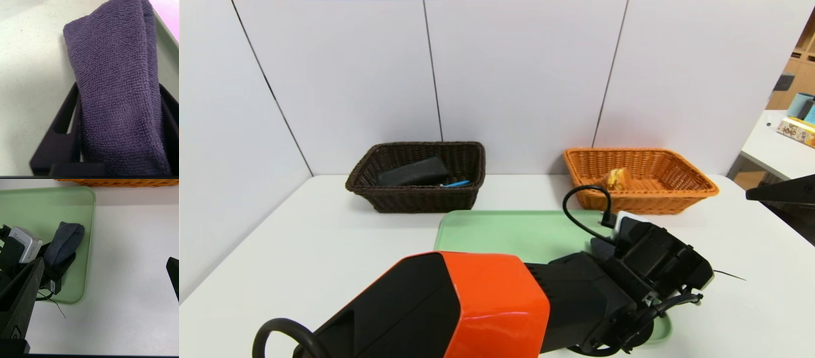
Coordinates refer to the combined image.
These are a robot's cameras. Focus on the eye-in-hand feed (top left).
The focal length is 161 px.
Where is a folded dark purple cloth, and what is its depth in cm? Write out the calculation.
Pixel: (114, 62)
Endpoints: (79, 93), (159, 85)
Size in the image = sqrt((159 - 79)^2 + (93 - 85)^2) = 80 px
True size ≈ 5.3 cm
Depth = focal length * true size / size in the image = 161 * 5.3 / 80 = 10.7 cm
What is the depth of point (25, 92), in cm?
13.2
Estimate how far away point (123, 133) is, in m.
0.092
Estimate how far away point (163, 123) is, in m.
0.098
